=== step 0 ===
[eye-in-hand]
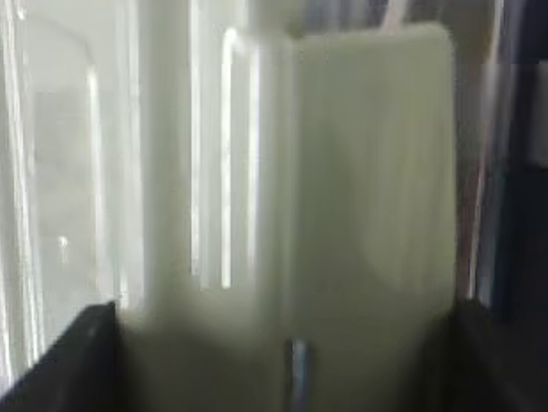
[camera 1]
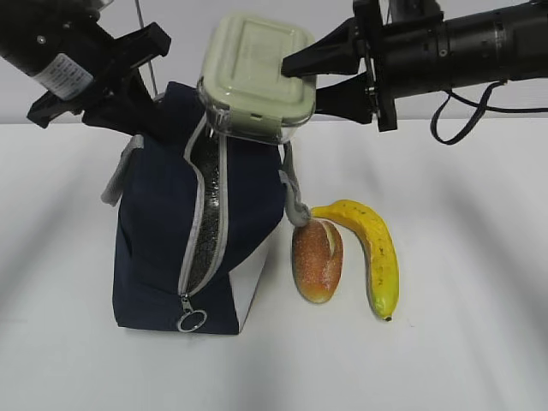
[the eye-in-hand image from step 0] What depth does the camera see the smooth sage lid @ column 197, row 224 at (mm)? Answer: around 97 mm
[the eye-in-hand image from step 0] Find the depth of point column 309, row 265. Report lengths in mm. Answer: around 90 mm
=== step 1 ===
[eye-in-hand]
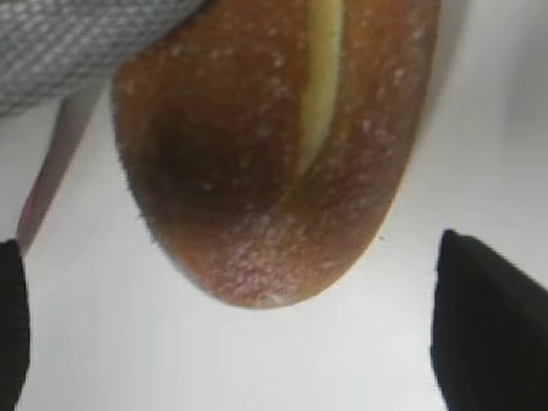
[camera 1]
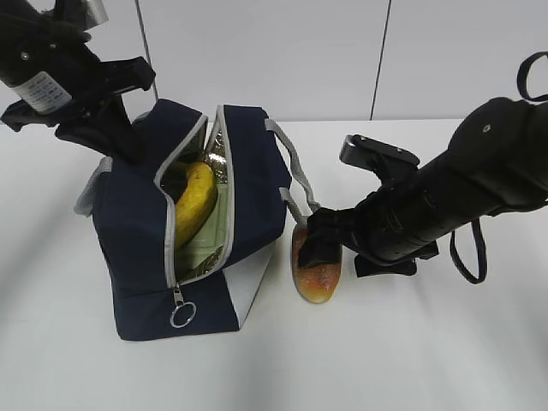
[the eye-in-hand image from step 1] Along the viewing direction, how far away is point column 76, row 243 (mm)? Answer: around 223 mm
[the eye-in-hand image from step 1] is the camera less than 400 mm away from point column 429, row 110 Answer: yes
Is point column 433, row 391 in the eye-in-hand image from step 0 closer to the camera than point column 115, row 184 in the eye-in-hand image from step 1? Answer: yes
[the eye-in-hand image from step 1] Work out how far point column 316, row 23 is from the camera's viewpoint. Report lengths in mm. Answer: around 120 mm
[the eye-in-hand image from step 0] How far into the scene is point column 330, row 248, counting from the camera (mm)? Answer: around 90 mm
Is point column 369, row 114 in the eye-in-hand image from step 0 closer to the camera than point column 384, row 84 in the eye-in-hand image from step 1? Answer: yes
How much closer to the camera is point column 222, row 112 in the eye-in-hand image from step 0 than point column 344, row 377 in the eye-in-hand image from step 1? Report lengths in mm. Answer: 102 mm
